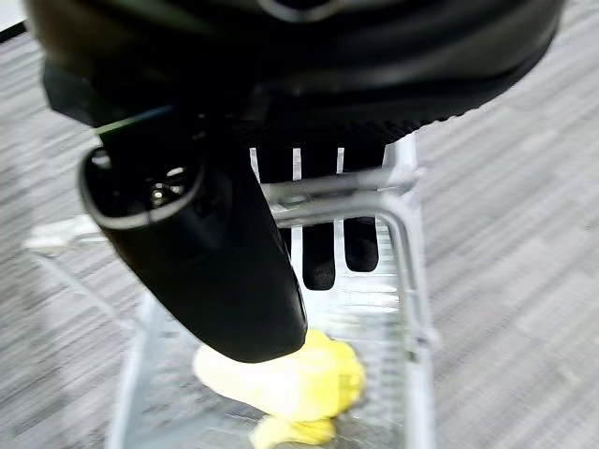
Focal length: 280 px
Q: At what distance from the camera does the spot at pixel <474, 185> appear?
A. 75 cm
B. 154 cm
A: A. 75 cm
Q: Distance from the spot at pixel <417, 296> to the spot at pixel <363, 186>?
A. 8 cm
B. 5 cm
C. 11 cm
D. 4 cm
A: A. 8 cm
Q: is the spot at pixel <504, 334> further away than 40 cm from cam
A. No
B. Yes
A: B. Yes
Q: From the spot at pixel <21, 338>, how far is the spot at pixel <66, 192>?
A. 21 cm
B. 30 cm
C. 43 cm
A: C. 43 cm
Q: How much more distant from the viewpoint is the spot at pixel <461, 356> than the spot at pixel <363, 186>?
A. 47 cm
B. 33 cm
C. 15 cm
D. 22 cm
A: A. 47 cm
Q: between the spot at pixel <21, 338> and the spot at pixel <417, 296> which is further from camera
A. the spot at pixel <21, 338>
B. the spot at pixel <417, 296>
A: A. the spot at pixel <21, 338>
